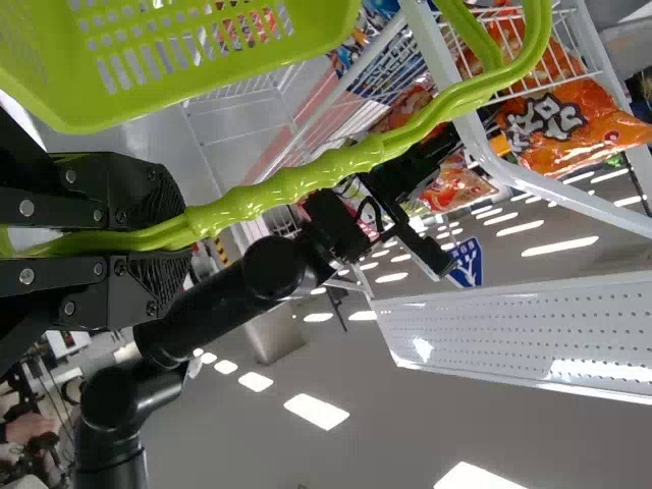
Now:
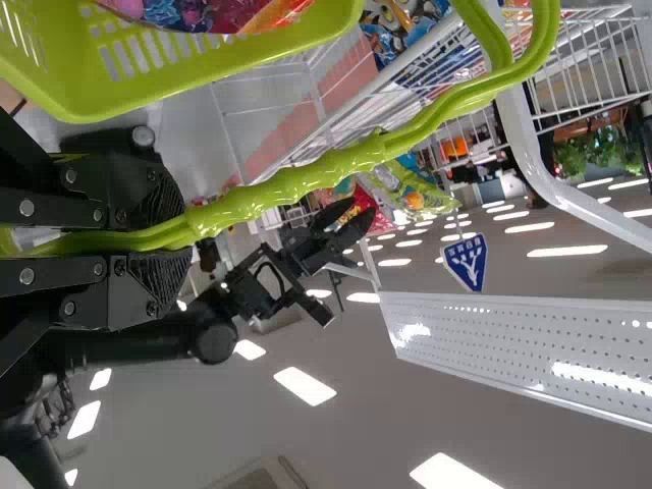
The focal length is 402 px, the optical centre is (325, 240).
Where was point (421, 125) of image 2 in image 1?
moved
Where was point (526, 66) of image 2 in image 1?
moved
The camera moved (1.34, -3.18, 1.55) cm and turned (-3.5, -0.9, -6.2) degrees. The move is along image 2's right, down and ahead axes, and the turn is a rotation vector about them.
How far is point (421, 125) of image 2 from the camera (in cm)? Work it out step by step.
Match in image 1: it moved, so can't triangulate
Estimated depth ≈ 16.3 cm
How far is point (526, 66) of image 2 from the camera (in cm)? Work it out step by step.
Match in image 1: it moved, so can't triangulate
Estimated depth ≈ 16.3 cm
